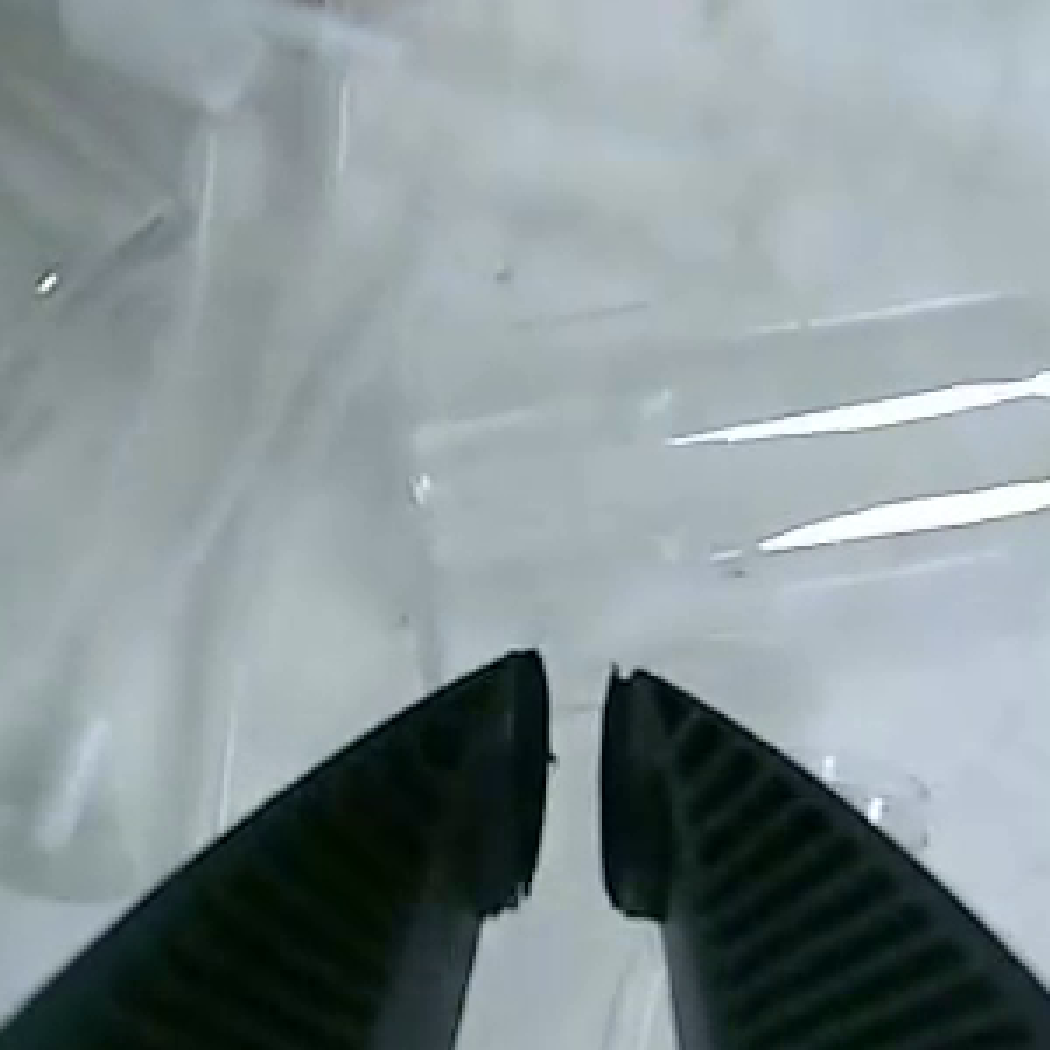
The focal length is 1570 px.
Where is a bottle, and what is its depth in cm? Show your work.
Position in the image: (985, 460)
Edge pixels: (915, 308), (942, 632)
Size in pixels = sqrt((942 - 915)^2 + (632 - 308)^2) = 325 px
Physical size: about 4.2 cm
Distance = focal length * physical size / size in pixels = 1570 * 4.2 / 325 = 20.3 cm
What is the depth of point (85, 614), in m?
0.19
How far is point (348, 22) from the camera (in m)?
0.19
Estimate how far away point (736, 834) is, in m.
0.12
